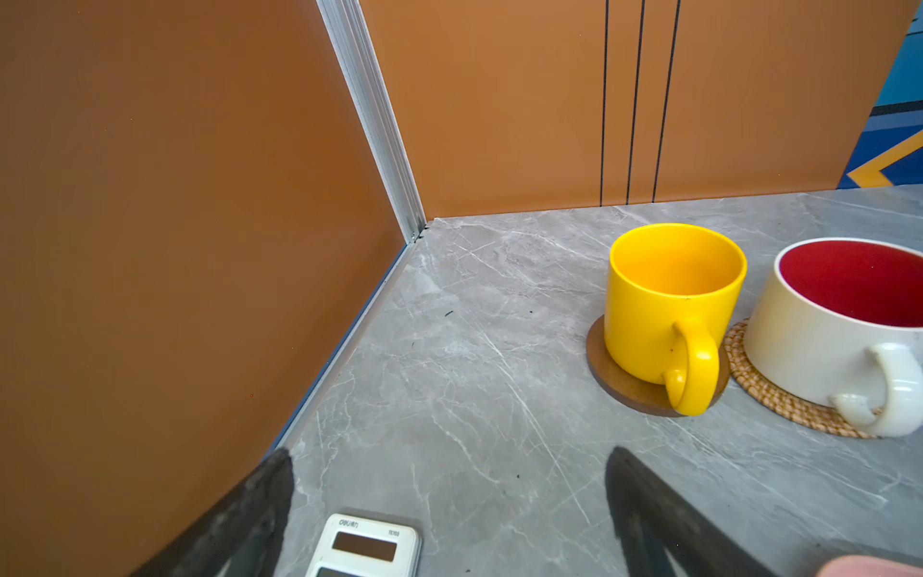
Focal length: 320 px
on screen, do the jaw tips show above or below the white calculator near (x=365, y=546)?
Above

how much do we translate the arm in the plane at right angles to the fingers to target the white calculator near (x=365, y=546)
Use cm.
Left by 5.9cm, down by 17.5cm

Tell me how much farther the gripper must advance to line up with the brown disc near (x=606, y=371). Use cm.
15.8cm

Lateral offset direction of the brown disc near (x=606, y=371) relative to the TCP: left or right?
Right

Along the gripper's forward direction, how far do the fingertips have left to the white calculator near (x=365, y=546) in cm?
6.8cm

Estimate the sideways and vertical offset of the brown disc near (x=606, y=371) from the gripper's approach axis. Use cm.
Right by 14.1cm, down by 10.5cm

